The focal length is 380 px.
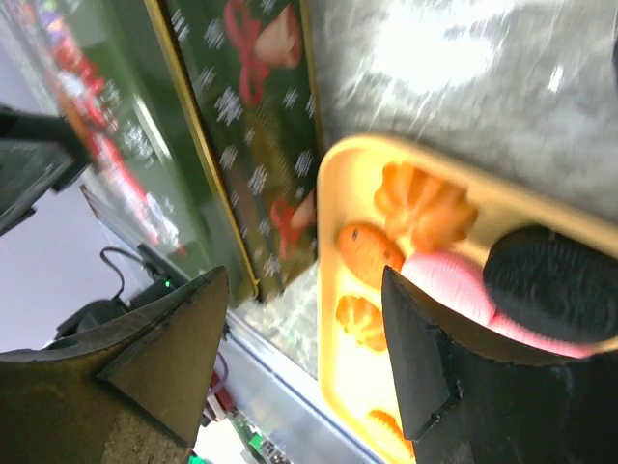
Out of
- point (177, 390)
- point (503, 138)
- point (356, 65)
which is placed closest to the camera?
point (177, 390)

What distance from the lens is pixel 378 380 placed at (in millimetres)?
282

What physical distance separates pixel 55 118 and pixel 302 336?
26.0 centimetres

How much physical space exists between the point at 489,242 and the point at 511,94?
0.053 m

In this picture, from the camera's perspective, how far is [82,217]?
2.278ft

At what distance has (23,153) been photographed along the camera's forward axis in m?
0.211

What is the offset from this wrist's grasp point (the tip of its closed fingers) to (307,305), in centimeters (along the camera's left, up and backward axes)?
(0.2, -4.2, -15.0)

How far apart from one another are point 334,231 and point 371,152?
0.197ft

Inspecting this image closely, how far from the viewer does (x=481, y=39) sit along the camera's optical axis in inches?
4.41

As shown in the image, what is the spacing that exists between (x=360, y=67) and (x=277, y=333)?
11.74 inches

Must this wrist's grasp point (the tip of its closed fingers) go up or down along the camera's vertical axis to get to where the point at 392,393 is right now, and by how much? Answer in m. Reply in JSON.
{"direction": "down", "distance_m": 0.103}

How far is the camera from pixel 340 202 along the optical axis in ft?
0.630

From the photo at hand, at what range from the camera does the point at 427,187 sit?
0.138m

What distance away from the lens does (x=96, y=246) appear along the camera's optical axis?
73.9 cm

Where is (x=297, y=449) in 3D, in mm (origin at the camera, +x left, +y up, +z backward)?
(32, -383, -659)

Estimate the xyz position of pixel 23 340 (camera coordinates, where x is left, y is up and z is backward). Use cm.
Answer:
(55.1, -20.9, -70.7)

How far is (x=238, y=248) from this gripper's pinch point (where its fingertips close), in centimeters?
3.6

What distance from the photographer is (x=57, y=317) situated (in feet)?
2.425

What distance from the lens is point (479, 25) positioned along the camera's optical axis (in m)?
0.110

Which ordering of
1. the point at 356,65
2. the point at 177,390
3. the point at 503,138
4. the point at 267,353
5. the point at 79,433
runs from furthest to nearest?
the point at 267,353, the point at 356,65, the point at 503,138, the point at 177,390, the point at 79,433

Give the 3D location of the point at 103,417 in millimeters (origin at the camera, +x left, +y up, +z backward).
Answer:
(36, -32, -64)

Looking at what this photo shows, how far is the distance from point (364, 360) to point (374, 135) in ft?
0.612

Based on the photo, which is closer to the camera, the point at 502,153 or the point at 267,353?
the point at 502,153

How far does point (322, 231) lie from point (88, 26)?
0.424 ft

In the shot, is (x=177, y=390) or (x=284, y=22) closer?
(x=177, y=390)

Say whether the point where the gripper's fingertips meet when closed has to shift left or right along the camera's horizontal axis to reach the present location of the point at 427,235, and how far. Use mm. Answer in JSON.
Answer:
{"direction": "right", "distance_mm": 49}

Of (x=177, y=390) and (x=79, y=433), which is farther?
(x=177, y=390)
